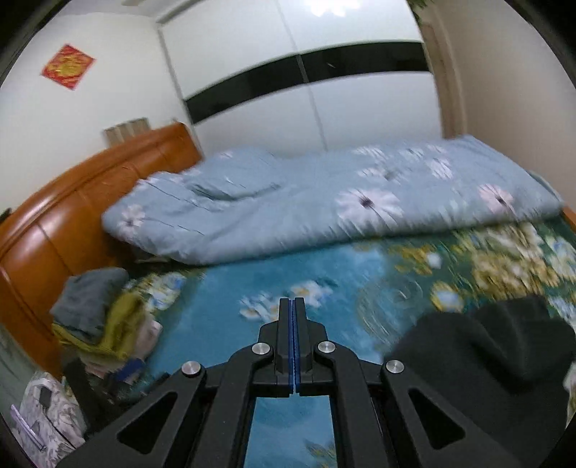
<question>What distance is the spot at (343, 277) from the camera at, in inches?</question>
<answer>Somewhere near 20.4 inches.</answer>
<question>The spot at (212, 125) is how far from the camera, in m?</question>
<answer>Around 1.626 meters.</answer>
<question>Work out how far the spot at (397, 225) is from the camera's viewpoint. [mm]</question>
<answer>Approximately 543 millimeters.</answer>
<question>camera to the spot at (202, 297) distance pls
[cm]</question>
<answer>About 62.1 centimeters.</answer>
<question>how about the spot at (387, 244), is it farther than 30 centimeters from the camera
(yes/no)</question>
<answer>yes</answer>
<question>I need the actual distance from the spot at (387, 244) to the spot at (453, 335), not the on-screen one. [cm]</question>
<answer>Roughly 32.0 centimeters.</answer>
